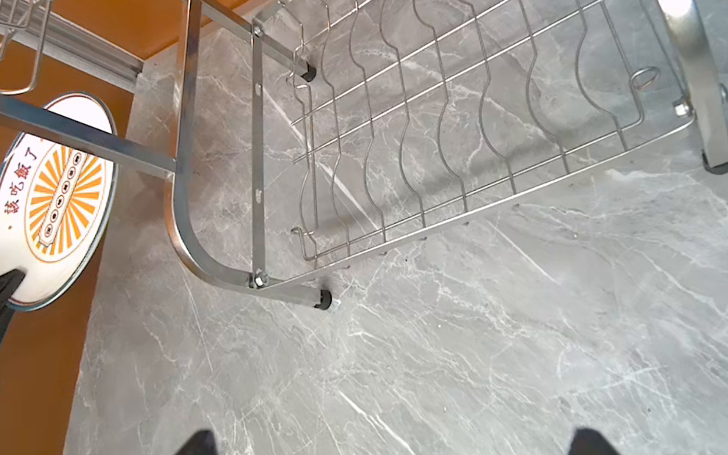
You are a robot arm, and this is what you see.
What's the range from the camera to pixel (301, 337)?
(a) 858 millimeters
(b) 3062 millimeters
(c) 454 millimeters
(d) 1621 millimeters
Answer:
(c)
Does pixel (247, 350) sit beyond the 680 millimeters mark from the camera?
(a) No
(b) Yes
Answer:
(a)
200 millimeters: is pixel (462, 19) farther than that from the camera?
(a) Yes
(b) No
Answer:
(a)
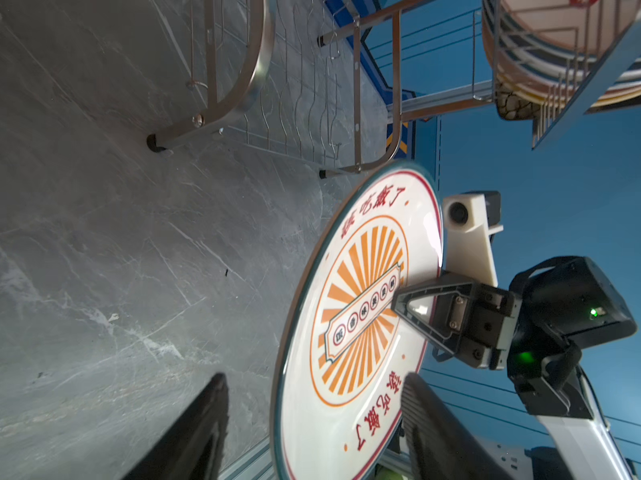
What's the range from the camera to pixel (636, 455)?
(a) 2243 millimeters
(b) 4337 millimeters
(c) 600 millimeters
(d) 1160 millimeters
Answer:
(c)
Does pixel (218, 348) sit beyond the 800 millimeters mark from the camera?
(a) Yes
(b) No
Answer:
(b)
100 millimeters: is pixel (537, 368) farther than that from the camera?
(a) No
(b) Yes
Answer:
(b)
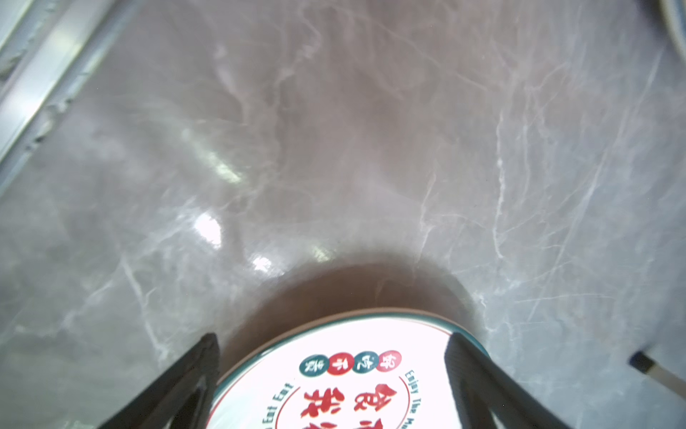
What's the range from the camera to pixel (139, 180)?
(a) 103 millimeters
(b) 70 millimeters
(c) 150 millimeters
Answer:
(a)
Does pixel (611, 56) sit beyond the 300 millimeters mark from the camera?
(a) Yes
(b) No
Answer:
(b)
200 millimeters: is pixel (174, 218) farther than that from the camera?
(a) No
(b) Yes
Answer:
(a)
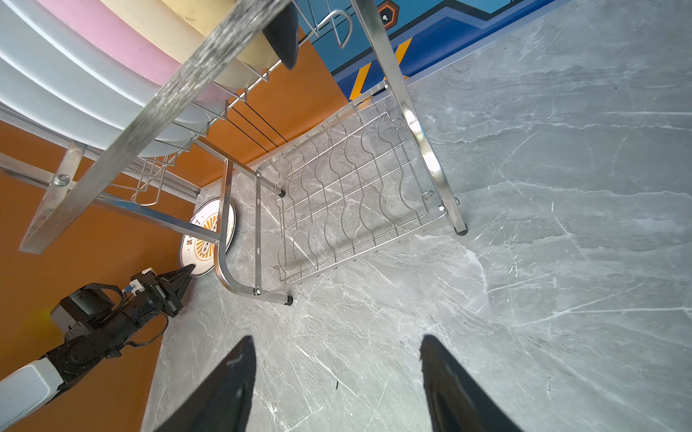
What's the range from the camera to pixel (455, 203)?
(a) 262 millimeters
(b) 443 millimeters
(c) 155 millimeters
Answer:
(a)
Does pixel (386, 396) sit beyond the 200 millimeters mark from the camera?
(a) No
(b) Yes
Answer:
(b)
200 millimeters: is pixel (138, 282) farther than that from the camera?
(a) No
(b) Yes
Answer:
(b)
